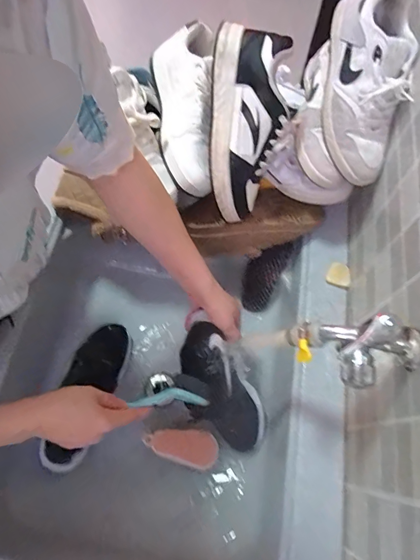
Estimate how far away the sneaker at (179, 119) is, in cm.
61.6
